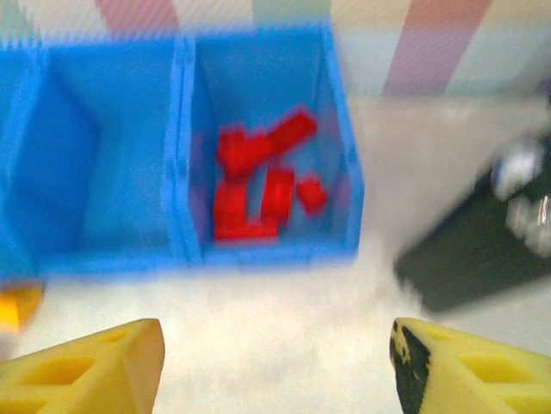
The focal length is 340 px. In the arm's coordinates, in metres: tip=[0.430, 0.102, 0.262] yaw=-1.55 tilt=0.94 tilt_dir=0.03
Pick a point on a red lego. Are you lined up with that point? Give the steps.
Red lego: at (311, 191)
Spot straight below the gripper: (280, 369)
Gap right in the picture ≈ 0.035 m
Gap up in the picture ≈ 0.168 m
Picture right, in the arm's axes = (cos(yaw), sin(yaw)) = (cos(-1.55), sin(-1.55)) = (0.021, -1.000)
Picture up, in the arm's axes = (-sin(yaw), cos(yaw)) = (1.000, 0.021)
Move = gap right × picture right + gap up × picture up = 0.035 × (0.021, -1.000) + 0.168 × (1.000, 0.021) = (0.169, -0.031) m
Goal = tip + move = (0.430, 0.102) + (0.169, -0.031) = (0.599, 0.071) m
Length of the move = √(0.169² + (-0.031)²) = 0.172 m
Lined up (within 0.02 m)? 0.172 ≥ 0.02, so no
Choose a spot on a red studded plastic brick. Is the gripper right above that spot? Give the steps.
Red studded plastic brick: at (299, 127)
Spot straight below the gripper: (280, 369)
Gap right in the picture ≈ 0.026 m
Gap up in the picture ≈ 0.263 m
Picture right, in the arm's axes = (cos(yaw), sin(yaw)) = (cos(-1.55), sin(-1.55)) = (0.021, -1.000)
Picture up, in the arm's axes = (-sin(yaw), cos(yaw)) = (1.000, 0.021)
Move = gap right × picture right + gap up × picture up = 0.026 × (0.021, -1.000) + 0.263 × (1.000, 0.021) = (0.264, -0.020) m
Goal = tip + move = (0.430, 0.102) + (0.264, -0.020) = (0.694, 0.082) m
Length of the move = √(0.264² + (-0.020)²) = 0.265 m
Lined up (within 0.02 m)? 0.265 ≥ 0.02, so no
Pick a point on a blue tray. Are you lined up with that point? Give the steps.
Blue tray: at (109, 172)
Spot straight below the gripper: (280, 369)
Gap right in the picture ≈ -0.205 m
Gap up in the picture ≈ 0.217 m
Picture right, in the arm's axes = (cos(yaw), sin(yaw)) = (cos(-1.55), sin(-1.55)) = (0.021, -1.000)
Picture up, in the arm's axes = (-sin(yaw), cos(yaw)) = (1.000, 0.021)
Move = gap right × picture right + gap up × picture up = -0.205 × (0.021, -1.000) + 0.217 × (1.000, 0.021) = (0.213, 0.210) m
Goal = tip + move = (0.430, 0.102) + (0.213, 0.210) = (0.643, 0.312) m
Length of the move = √(0.213² + 0.210²) = 0.299 m
Lined up (within 0.02 m)? 0.299 ≥ 0.02, so no
